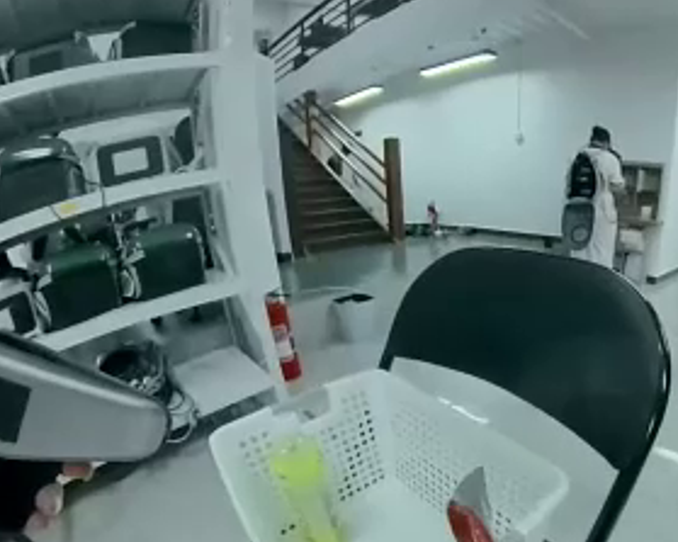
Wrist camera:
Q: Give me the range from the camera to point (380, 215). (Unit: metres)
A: The camera is 5.157 m from point (380, 215).
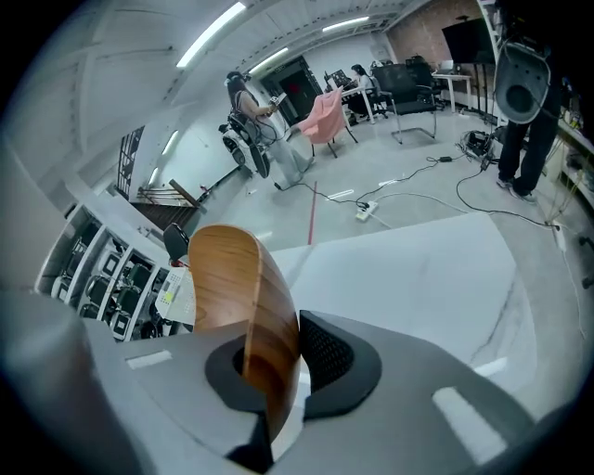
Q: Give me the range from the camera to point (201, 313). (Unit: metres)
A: The camera is 0.162 m from point (201, 313).
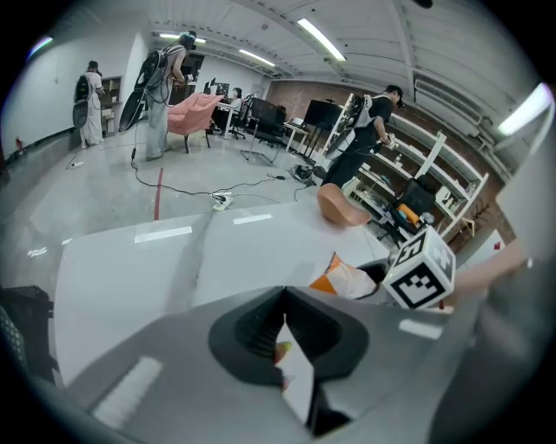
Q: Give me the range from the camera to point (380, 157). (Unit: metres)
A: The camera is 1.927 m from point (380, 157).
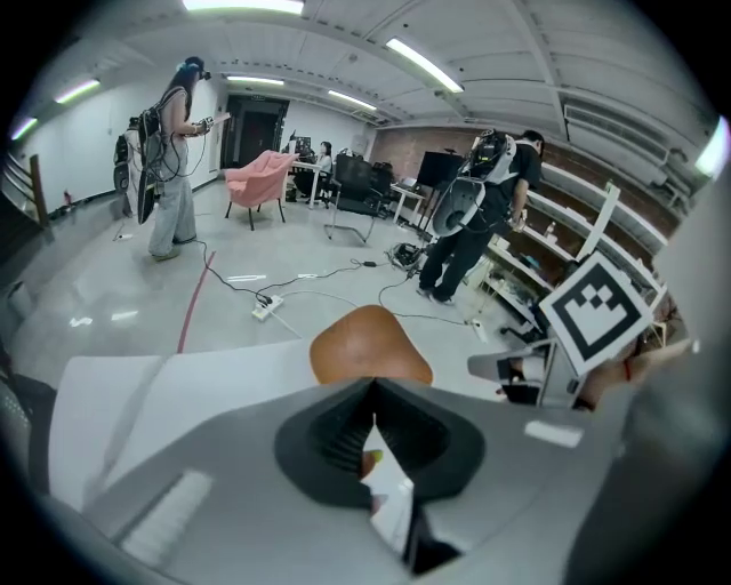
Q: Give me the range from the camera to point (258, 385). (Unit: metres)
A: The camera is 0.274 m from point (258, 385).
